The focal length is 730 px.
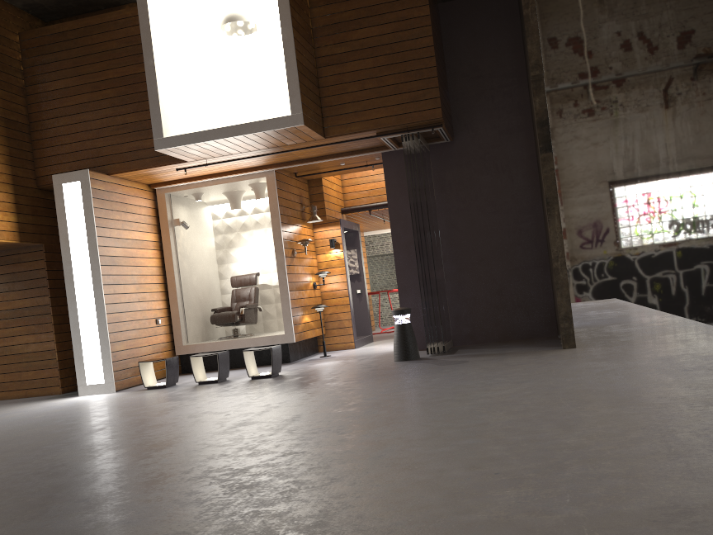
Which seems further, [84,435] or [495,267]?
[495,267]

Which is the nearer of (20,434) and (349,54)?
(20,434)

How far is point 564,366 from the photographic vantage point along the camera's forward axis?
693 centimetres

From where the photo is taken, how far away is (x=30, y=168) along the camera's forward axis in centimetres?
1087

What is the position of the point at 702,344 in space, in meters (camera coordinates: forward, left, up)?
(7.35, -3.54, -0.79)

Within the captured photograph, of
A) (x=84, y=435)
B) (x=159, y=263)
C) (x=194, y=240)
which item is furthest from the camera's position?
(x=194, y=240)

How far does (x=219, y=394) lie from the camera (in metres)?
8.26

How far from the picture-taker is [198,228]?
42.2 ft

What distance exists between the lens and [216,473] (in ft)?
13.6

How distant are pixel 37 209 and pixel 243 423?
6566 millimetres

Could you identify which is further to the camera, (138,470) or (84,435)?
(84,435)

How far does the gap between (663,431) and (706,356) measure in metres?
3.06

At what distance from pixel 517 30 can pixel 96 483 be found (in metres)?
8.82

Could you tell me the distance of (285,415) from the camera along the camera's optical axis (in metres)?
6.04

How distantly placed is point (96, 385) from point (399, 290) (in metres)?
4.52

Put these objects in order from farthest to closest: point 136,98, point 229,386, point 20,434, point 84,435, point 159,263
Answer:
1. point 159,263
2. point 136,98
3. point 229,386
4. point 20,434
5. point 84,435

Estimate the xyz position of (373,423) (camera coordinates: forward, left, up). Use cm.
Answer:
(517, -12, -111)

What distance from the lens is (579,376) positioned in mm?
6167

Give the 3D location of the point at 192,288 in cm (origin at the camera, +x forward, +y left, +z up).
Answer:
(1233, 274, -36)

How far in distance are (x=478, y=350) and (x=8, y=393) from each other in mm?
7000

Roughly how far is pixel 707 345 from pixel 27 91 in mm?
9754

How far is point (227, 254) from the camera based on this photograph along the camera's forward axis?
13.4 m

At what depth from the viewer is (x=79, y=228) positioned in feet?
33.5
